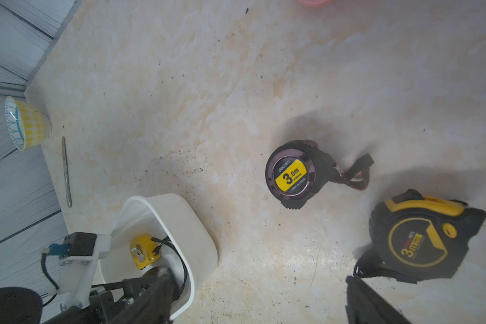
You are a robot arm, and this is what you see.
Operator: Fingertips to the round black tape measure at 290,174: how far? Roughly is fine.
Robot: 10 cm
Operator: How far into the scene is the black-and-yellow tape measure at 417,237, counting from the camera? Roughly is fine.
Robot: 14 cm
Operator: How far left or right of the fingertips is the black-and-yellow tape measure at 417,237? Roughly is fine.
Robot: 12 cm right
